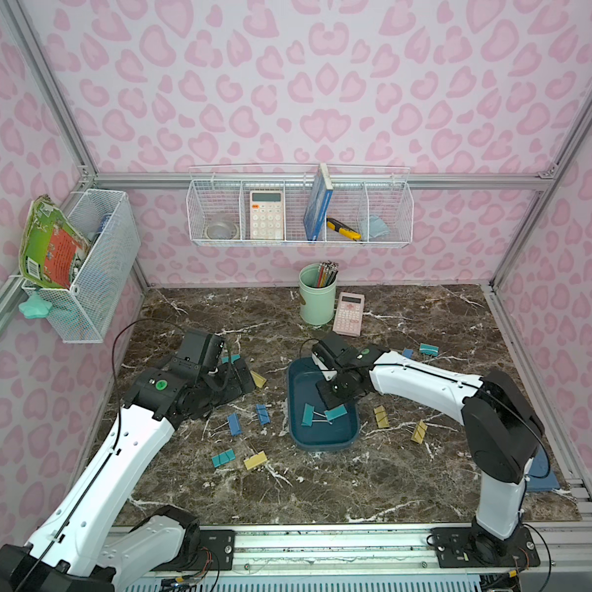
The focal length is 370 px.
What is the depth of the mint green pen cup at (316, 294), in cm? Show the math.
Physical size ≈ 10.6 cm
Opposite edges: (298, 294), (335, 294)
Apparent size = 335 - 298 = 37 px
Distance from the camera = focal length × physical size / apparent size = 370 × 10.6 / 37 = 106.0 cm
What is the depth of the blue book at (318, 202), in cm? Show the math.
Physical size ≈ 18.9 cm
Opposite edges: (310, 240), (326, 163)
Apparent size = √((326 - 310)² + (240 - 163)²) = 79 px
Distance from the camera = focal length × physical size / apparent size = 370 × 18.9 / 79 = 88.5 cm
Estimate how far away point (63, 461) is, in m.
0.872
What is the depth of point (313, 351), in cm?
76.0
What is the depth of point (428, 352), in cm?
104.8
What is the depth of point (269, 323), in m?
1.139
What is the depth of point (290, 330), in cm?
111.7
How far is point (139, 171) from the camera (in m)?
0.966
